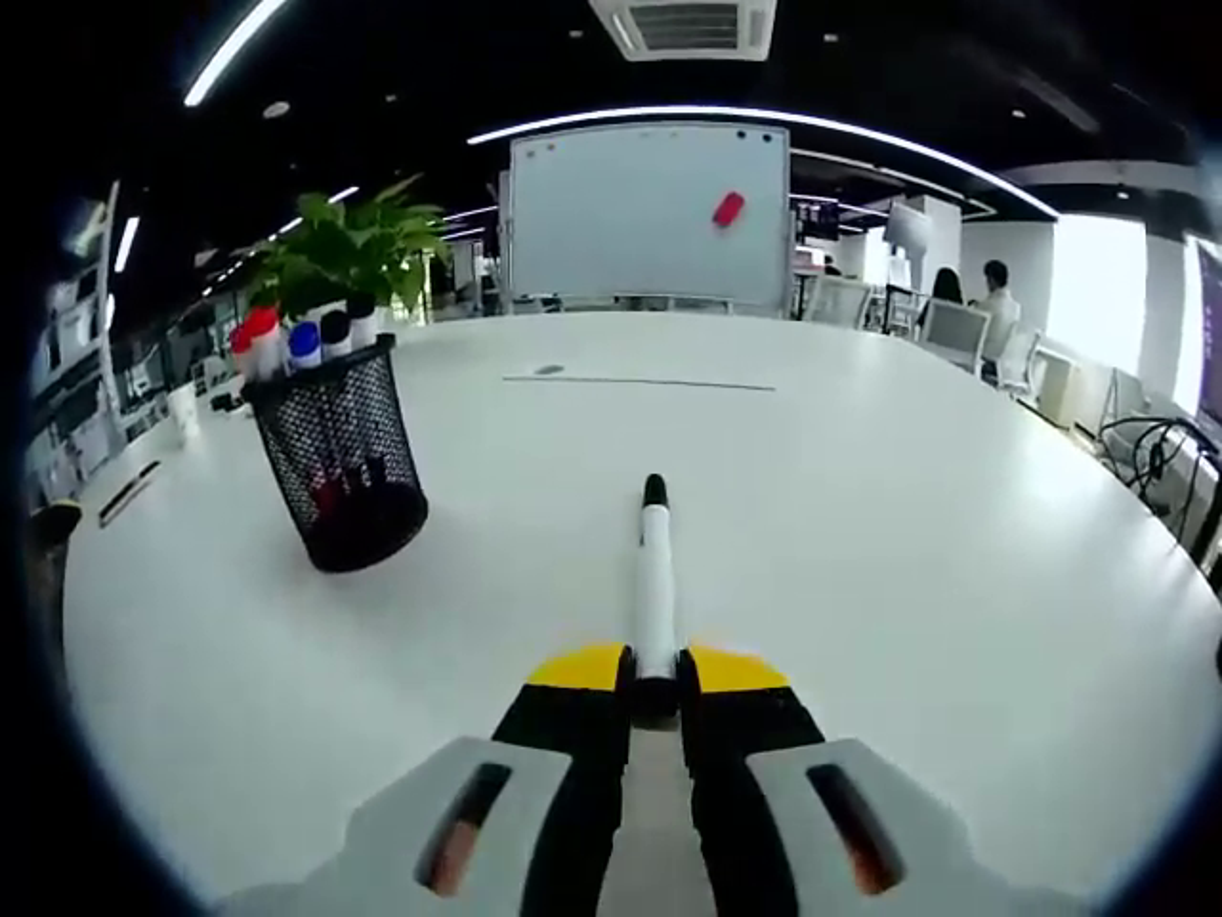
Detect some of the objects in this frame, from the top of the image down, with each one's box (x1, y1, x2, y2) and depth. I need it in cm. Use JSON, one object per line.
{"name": "whiteboard", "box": [508, 122, 790, 308], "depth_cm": 103.9}
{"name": "red whiteboard eraser", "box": [712, 191, 745, 227], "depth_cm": 99.7}
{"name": "white office chair", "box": [806, 277, 873, 329], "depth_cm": 205.4}
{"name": "white office chair", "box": [886, 294, 928, 340], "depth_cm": 272.7}
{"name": "white office chair", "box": [918, 298, 991, 376], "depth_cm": 179.8}
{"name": "black mesh pen holder", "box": [242, 334, 428, 573], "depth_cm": 13.7}

